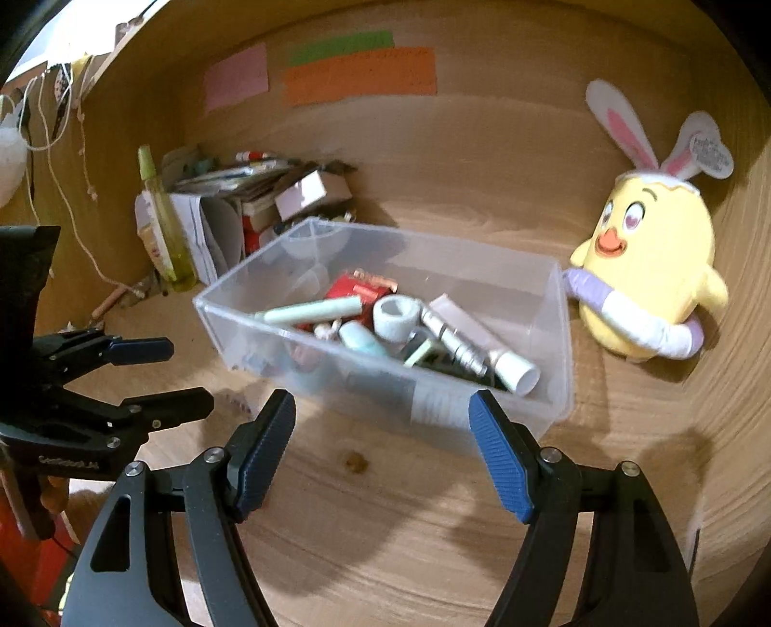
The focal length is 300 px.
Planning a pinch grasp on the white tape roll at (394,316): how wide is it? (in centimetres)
3.8
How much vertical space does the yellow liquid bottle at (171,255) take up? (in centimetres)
18.5
